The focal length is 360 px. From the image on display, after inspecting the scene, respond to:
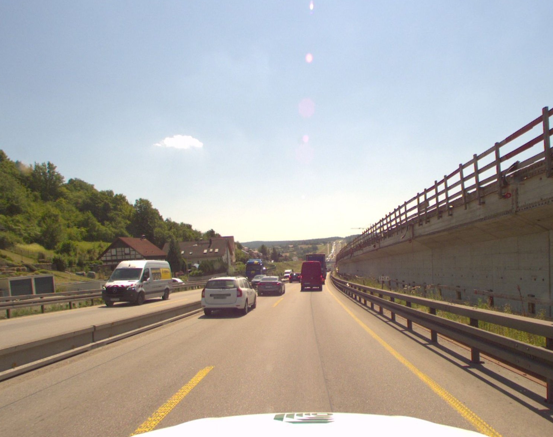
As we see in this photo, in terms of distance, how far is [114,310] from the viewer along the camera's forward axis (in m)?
18.1

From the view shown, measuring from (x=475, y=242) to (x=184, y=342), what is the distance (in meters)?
12.7

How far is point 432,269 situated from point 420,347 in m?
14.3

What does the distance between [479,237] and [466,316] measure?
953cm

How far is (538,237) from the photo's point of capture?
426 inches

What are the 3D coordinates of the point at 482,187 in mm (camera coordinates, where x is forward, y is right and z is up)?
(12335, 7073, 1009)

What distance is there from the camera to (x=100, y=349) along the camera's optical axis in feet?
25.9

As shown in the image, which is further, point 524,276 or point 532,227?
point 524,276

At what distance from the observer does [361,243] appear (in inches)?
1583

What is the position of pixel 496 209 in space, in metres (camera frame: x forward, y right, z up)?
(11.49, 7.12, 0.27)

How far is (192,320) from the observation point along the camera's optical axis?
12817mm

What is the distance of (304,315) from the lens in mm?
13588

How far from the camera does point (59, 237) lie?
255ft

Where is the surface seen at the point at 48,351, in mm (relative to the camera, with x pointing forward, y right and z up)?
(6644, -4157, -2432)

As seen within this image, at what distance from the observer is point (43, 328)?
475 inches

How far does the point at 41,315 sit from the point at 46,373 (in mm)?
13584

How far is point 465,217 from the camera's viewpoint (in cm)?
1371

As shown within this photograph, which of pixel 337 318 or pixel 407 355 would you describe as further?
pixel 337 318

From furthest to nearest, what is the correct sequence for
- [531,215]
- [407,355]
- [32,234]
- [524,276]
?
1. [32,234]
2. [524,276]
3. [531,215]
4. [407,355]

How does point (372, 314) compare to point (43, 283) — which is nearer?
point (372, 314)

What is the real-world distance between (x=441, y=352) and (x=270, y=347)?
351cm

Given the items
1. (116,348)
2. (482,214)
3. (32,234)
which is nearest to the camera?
(116,348)

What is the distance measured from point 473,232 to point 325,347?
9579mm
